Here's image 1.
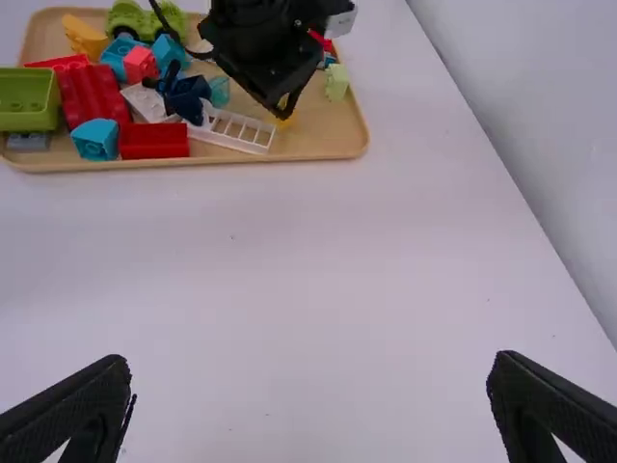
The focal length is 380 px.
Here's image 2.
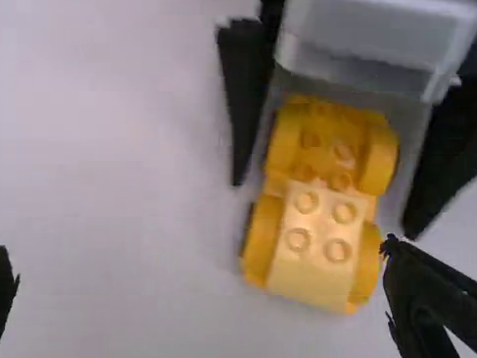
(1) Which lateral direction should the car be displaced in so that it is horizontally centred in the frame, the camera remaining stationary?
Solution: Left
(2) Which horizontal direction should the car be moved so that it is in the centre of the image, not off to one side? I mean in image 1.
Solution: Right
